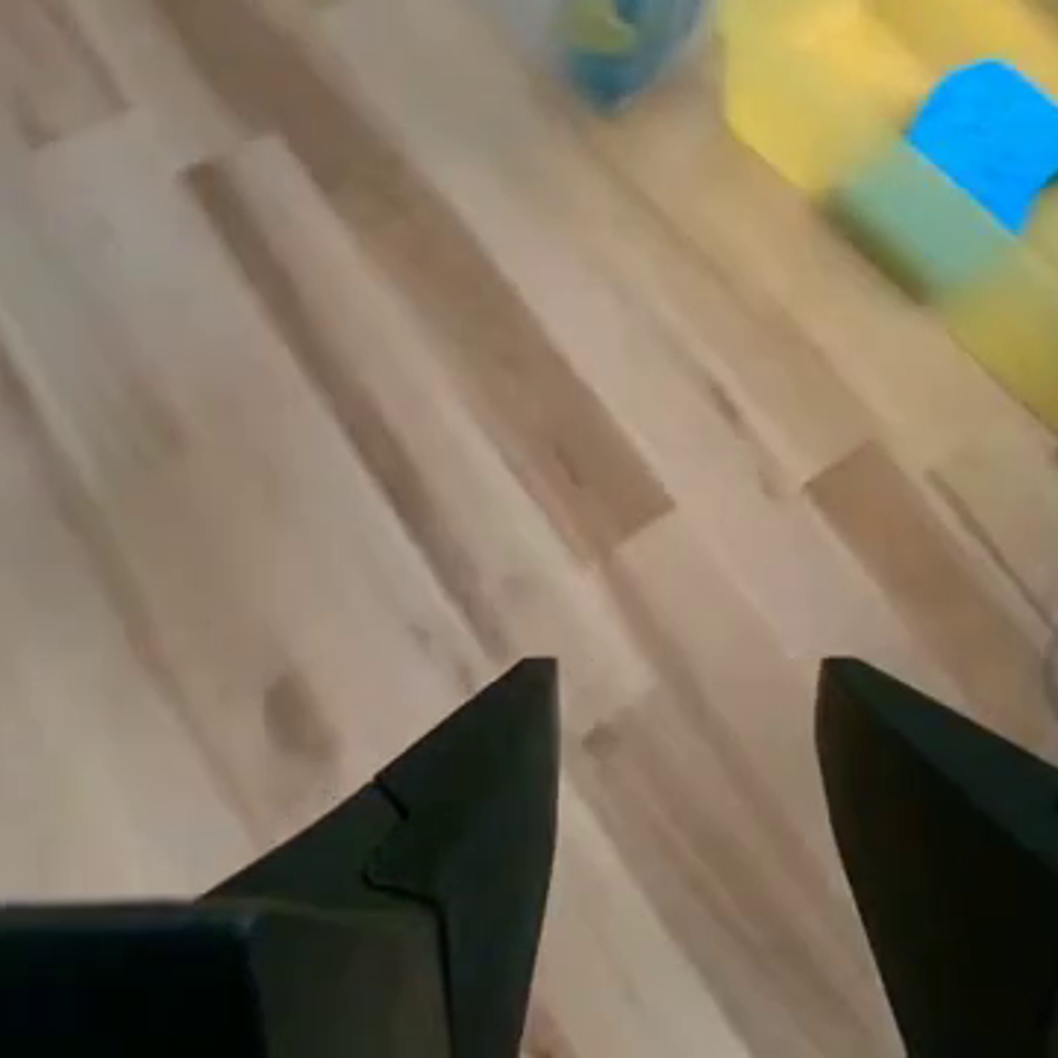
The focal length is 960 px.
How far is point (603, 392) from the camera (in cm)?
36.7
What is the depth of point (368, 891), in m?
0.058
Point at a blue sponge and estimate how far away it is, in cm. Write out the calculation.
Location: (994, 133)
Edges: (942, 86), (1050, 182)
Span in the image = √((1050 - 942)² + (182 - 86)²) = 144 px
Real span ≈ 6.2 cm
Distance = focal length × real span / span in the image = 960 × 6.2 / 144 = 41.3 cm
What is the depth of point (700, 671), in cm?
33.4
